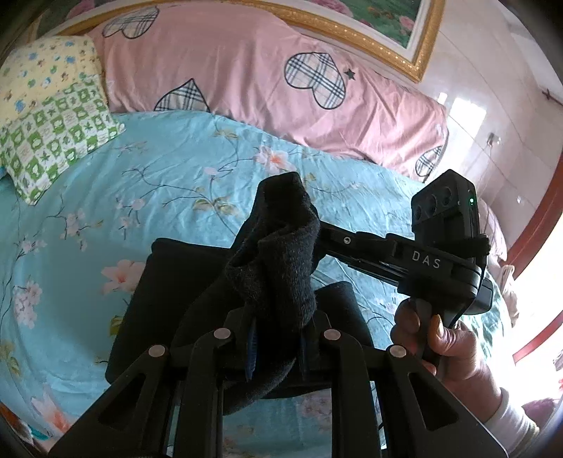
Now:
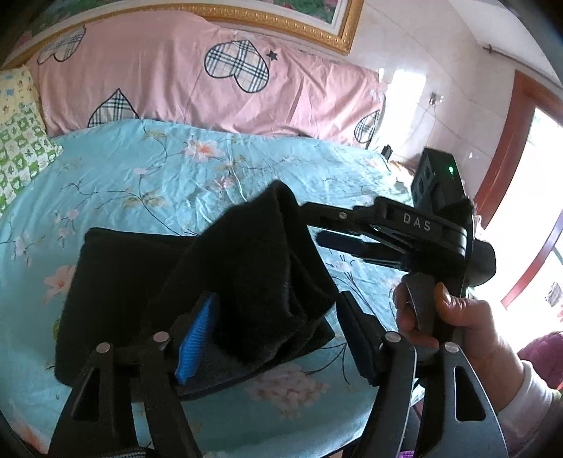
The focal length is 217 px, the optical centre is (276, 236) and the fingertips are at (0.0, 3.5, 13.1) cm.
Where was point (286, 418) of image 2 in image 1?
[323, 433]
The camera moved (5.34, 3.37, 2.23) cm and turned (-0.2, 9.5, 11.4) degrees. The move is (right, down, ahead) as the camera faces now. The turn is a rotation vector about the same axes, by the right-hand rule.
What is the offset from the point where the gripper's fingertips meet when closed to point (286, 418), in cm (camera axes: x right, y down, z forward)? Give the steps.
Same point in image 1: (323, 433)
Lens distortion: too large to triangulate
Estimated depth ~ 13.5 cm
Right of the camera ~ 0.8 cm
Down from the camera ~ 15.3 cm
Offset = (right, down, depth) - fingertips = (0.8, 15.3, 13.5) - (0.0, 3.5, 13.1) = (0.8, 11.8, 0.4) cm
Between the fingers? no
